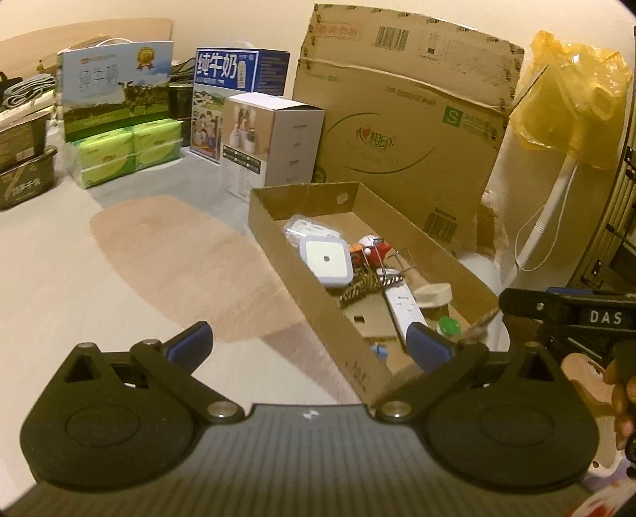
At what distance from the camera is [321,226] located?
1.467ft

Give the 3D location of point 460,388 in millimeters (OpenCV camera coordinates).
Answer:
(42, 38, 69)

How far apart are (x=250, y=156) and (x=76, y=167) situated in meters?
0.381

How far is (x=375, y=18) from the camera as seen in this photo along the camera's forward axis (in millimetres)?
382

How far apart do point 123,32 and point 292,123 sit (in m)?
1.611

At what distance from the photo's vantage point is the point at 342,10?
1.327 feet

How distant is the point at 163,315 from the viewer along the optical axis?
295mm

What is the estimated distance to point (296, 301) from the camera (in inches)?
13.70

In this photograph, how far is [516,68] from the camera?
29.8 cm

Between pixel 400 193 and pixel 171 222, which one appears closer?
pixel 171 222

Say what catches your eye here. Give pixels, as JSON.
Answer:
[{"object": "yellow bag", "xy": [572, 103]}]

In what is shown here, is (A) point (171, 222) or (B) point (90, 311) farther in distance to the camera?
(A) point (171, 222)

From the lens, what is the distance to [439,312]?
0.359 metres

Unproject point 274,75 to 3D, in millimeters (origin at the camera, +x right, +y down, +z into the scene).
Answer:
(-72, -355, 519)

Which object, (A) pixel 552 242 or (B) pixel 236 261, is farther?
(A) pixel 552 242

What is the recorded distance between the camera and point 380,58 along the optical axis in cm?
40.6

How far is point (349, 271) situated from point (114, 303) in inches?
11.26

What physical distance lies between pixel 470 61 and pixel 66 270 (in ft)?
2.153
